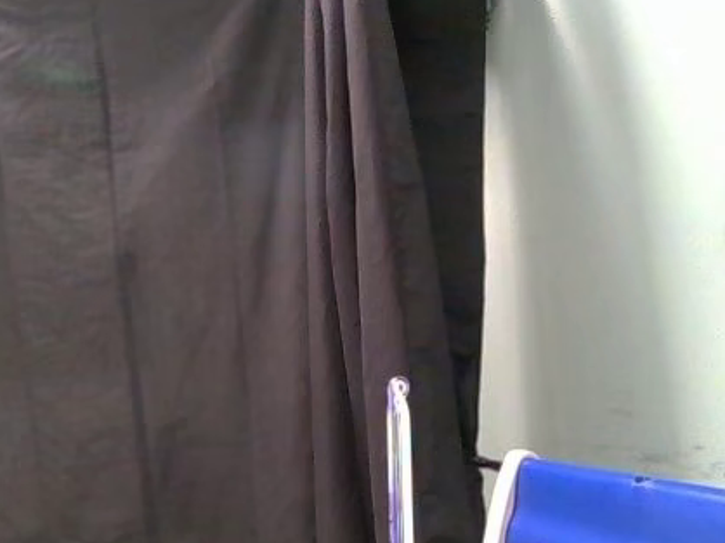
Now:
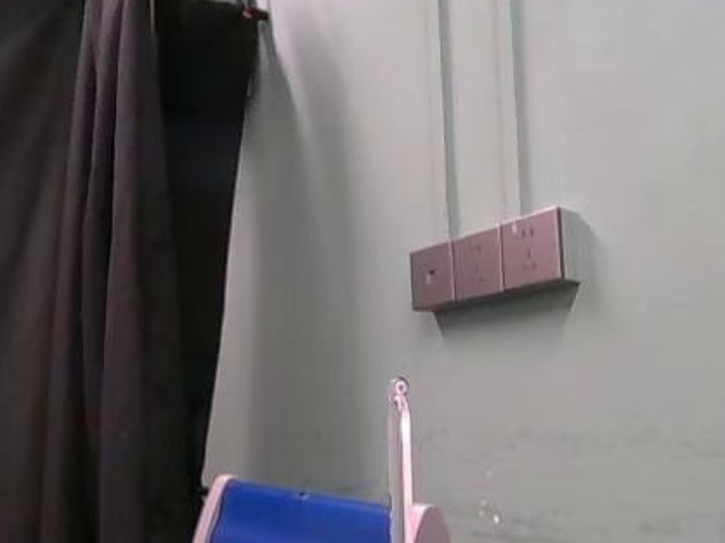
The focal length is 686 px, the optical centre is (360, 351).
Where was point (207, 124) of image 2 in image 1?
[445, 50]
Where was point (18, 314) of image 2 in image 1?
[274, 287]
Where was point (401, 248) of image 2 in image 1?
[716, 140]
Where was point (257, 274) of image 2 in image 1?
[518, 213]
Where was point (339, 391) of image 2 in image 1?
[636, 337]
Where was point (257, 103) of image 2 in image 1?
[499, 15]
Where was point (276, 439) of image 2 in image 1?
[559, 400]
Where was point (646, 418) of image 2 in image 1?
out of view
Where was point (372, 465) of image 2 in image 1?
[691, 427]
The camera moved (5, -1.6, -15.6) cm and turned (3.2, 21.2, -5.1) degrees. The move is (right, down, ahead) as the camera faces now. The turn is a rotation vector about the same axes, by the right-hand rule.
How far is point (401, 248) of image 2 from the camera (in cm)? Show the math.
Match in image 1: (716, 140)
Lens distortion: small
Without the rotation = (716, 140) rotated by (-3.2, -21.2, 5.1) degrees = (446, 220)
Parallax in x = 446 − 401 = 45 px
Pixels from centre = 446 − 360 = 86 px
Depth = (focal length × move right − pixels from centre × move ahead) / parallax = (686 × 5 − 86 × (-15.6)) / 45 = (3430 − (-1341.6)) / 45 = 4771.6 / 45 = 106.0 cm
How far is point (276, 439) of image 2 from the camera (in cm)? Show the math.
Match in image 1: (559, 400)
Lens distortion: small
Without the rotation = (559, 400) rotated by (-3.2, -21.2, 5.1) degrees = (294, 443)
Parallax in x = 294 − 276 = 18 px
Pixels from centre = 294 − 360 = -66 px
Depth = (focal length × move right − pixels from centre × move ahead) / parallax = (686 × 5 − (-66) × (-15.6)) / 18 = (3430 − 1029.6) / 18 = 2400.4 / 18 = 133.4 cm
